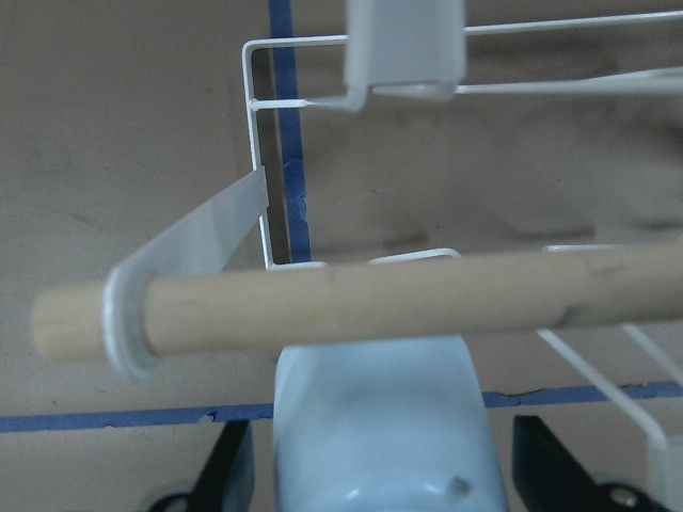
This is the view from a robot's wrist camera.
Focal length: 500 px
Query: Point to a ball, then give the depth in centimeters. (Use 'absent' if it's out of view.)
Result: absent
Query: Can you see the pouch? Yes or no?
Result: No
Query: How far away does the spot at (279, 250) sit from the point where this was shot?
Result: 25.2 centimetres
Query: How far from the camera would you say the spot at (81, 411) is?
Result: 27.7 centimetres
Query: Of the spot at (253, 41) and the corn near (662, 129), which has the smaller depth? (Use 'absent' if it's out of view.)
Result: absent
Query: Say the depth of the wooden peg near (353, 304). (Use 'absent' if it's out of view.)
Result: 7.6 centimetres
